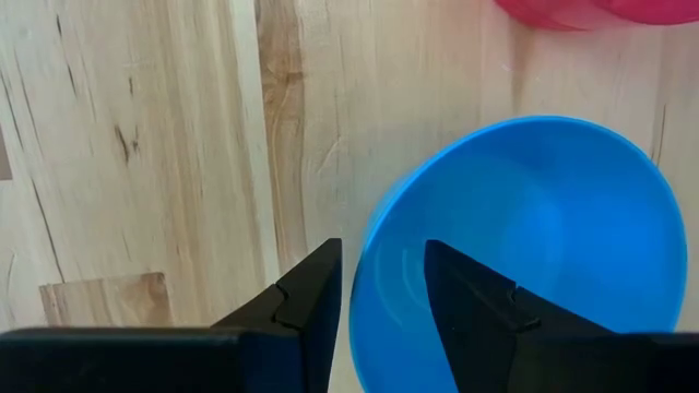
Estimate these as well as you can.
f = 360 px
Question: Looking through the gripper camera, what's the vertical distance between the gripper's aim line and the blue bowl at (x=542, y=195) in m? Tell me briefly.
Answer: 0.005 metres up in the wrist view.

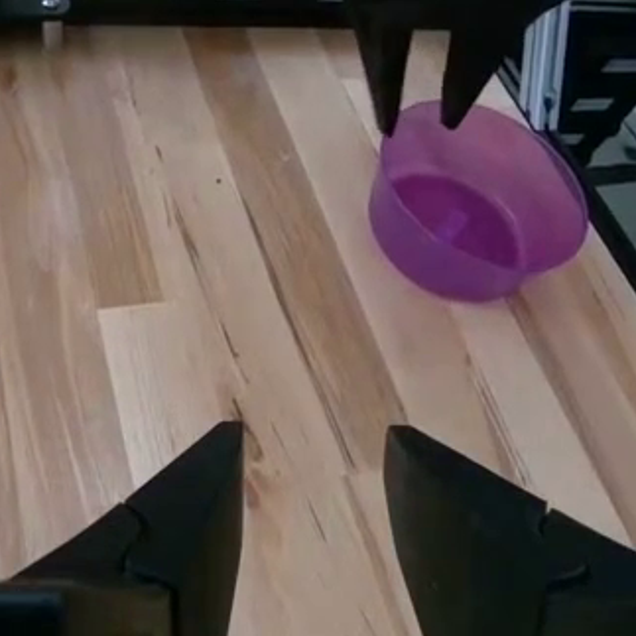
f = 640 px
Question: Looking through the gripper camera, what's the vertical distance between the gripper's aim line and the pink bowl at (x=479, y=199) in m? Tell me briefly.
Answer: 0.010 metres up in the wrist view.

